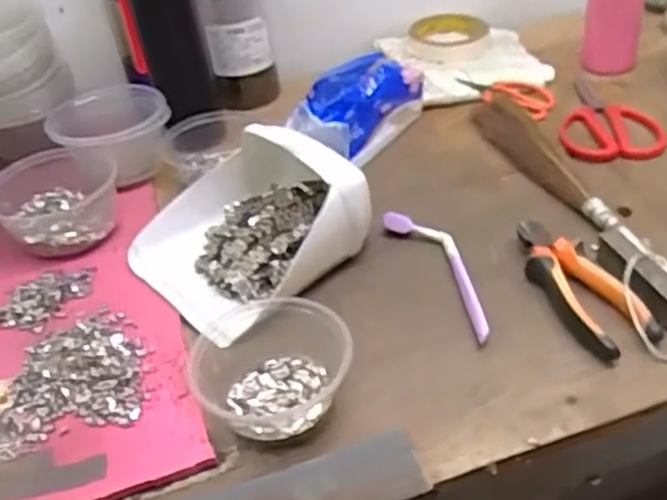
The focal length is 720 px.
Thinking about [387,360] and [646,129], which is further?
[646,129]

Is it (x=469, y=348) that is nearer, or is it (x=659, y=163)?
(x=469, y=348)

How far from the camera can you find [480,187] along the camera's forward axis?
683 millimetres

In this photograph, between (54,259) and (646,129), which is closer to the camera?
(54,259)

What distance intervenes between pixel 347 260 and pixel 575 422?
23.0 centimetres

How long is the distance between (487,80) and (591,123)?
5.14 inches

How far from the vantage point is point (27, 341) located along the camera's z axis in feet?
1.876

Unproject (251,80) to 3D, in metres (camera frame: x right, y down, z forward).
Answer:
(-0.097, -0.200, 0.853)

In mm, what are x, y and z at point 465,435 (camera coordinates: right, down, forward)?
(87, 123, 474)

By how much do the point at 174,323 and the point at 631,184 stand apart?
43.0cm

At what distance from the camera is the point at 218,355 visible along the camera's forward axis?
0.545m

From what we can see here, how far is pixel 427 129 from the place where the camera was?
2.577ft

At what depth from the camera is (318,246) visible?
22.82 inches

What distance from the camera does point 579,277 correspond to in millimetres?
563

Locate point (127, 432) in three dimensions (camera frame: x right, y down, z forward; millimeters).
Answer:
(-139, 123, 492)

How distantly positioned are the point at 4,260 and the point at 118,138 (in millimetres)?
152

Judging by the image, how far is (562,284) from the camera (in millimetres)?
540

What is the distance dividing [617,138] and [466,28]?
0.270 m

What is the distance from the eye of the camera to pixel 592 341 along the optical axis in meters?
0.511

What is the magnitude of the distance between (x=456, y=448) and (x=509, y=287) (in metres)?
0.154

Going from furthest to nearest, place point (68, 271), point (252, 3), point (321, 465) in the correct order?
point (252, 3)
point (68, 271)
point (321, 465)

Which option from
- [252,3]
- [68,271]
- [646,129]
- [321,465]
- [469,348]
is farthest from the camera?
[252,3]

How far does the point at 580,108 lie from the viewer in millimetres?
758
